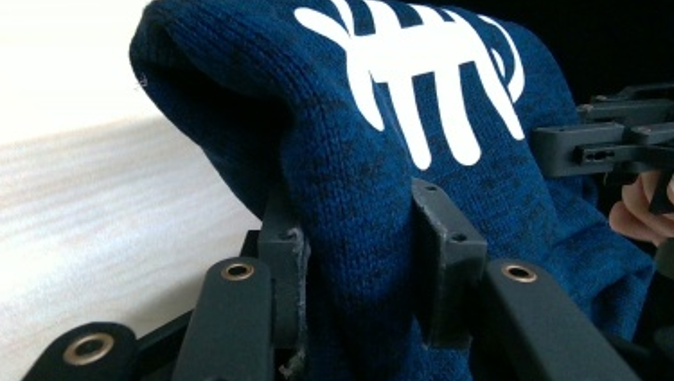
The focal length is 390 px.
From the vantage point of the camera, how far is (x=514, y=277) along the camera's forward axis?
2.70 inches

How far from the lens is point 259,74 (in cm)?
7.6

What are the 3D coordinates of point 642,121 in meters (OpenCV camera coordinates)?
(0.169, -0.038, 0.221)

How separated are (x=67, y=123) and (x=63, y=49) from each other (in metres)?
0.05

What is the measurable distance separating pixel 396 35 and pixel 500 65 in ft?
0.24

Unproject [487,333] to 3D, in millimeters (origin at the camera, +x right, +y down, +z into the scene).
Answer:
(27, 25, 70)

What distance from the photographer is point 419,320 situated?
8.6cm

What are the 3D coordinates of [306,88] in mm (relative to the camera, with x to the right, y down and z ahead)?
(-6, -20, 76)

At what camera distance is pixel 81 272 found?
6.21 inches

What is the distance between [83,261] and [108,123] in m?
0.08

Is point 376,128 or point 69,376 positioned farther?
point 376,128

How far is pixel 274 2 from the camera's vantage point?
3.53 inches

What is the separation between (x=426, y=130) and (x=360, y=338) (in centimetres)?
7.0

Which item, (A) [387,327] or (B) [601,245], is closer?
(A) [387,327]

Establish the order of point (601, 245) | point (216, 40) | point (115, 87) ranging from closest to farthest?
point (216, 40) < point (601, 245) < point (115, 87)

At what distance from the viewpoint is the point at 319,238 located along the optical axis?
0.08 m

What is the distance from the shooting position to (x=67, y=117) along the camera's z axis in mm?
188

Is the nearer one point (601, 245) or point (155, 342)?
point (155, 342)

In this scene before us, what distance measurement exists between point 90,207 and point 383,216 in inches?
5.99

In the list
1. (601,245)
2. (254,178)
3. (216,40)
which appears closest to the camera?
(216,40)

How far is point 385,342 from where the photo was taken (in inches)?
3.29

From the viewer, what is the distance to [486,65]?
15.4cm

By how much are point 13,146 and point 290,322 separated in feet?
0.56
